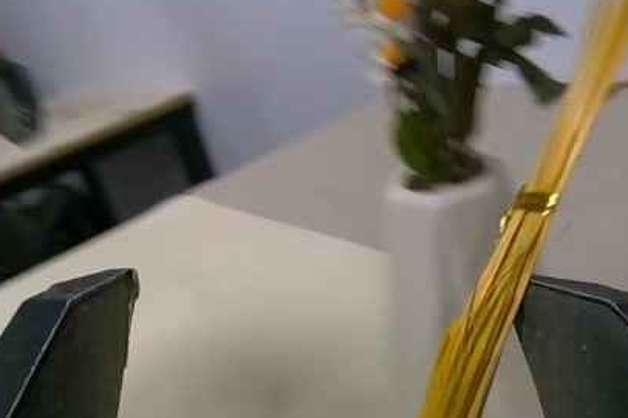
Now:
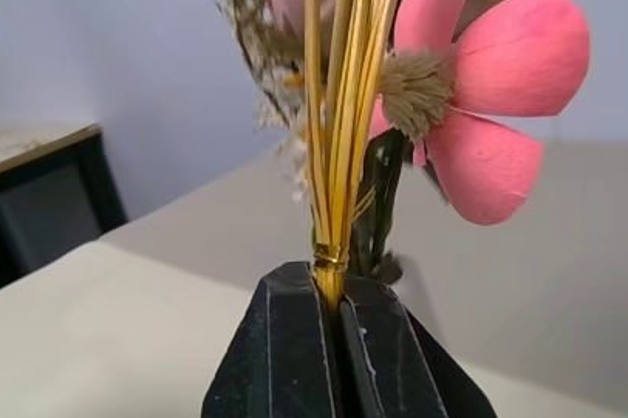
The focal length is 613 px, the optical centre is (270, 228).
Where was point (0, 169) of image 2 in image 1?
[100, 135]
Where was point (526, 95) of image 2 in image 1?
moved
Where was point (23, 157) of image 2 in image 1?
[121, 123]
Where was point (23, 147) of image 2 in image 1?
[121, 115]
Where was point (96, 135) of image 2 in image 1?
[188, 106]
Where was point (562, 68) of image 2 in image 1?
moved
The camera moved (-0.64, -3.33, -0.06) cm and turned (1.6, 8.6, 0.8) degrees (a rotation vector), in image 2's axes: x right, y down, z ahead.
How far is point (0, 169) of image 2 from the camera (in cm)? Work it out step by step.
Same point in image 1: (100, 135)
Lens distortion: small
Corrected for the turn = (100, 135) rotated by (-1.6, -8.6, -0.8) degrees = (-5, 151)
Disparity in y = 151 - 169 = -18 px
Pixels from centre = 151 - 228 = -77 px
Depth = (focal length * move down - pixels from centre * move ahead) / disparity = (613 * (-3.33) - (-77) * (-0.06)) / (-18) = (-2041.29 - 4.62) / (-18) = -2045.91 / (-18) = 113.7 cm
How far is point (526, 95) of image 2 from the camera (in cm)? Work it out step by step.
Same point in image 1: it moved, so can't triangulate
Estimated depth: about 10.0 cm
